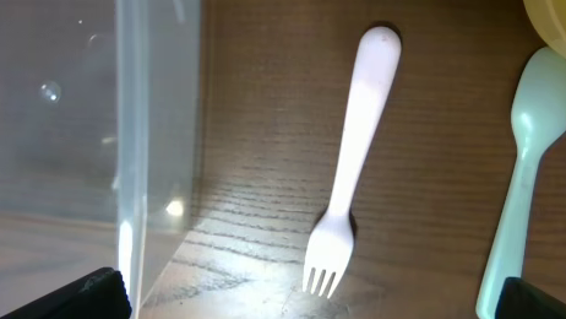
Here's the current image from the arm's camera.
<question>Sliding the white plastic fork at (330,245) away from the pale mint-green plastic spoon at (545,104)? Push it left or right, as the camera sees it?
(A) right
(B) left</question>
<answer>(B)</answer>
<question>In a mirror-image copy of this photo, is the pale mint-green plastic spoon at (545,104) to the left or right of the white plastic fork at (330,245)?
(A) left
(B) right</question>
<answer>(A)</answer>
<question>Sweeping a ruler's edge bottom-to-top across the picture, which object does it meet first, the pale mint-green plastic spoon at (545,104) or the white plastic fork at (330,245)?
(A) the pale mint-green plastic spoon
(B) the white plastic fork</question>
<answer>(B)</answer>
